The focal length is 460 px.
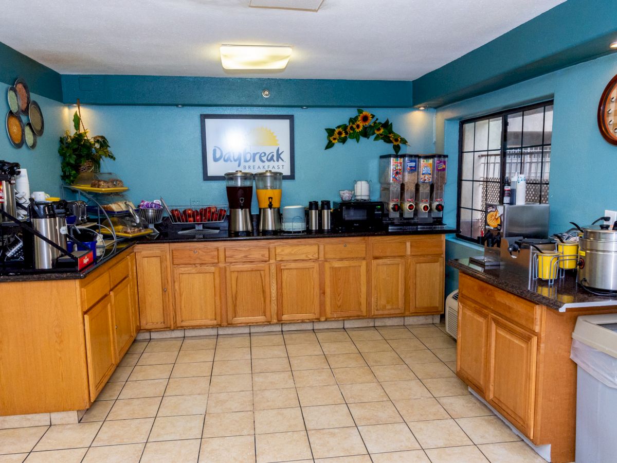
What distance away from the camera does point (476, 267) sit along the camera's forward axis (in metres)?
2.80

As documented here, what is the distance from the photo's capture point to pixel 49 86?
384 centimetres

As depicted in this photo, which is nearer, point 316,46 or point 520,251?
point 520,251

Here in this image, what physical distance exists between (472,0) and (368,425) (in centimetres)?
240

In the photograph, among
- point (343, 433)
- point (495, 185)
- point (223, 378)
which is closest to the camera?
point (343, 433)

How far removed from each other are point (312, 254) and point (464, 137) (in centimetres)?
193

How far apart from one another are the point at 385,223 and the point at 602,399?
258cm

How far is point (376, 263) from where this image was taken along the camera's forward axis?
421cm

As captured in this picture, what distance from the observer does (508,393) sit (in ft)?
7.97

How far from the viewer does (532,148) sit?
3490 mm

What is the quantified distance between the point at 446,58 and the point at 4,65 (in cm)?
326

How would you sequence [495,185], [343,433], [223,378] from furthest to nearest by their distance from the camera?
[495,185] > [223,378] > [343,433]

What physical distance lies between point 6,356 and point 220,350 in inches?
62.0

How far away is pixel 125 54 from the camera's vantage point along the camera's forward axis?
345 centimetres

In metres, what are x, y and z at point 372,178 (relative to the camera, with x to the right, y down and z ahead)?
(0.67, -0.55, 4.78)

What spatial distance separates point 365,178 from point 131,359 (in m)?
2.79

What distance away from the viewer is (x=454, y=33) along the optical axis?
3027 mm

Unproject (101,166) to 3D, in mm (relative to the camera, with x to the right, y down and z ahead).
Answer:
(-1963, -617, 4336)

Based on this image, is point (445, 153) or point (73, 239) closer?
point (73, 239)

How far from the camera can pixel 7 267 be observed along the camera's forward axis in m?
2.66

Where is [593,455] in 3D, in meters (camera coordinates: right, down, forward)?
(1.27, 1.00, 2.04)

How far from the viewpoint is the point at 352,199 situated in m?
4.64

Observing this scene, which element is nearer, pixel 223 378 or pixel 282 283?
pixel 223 378
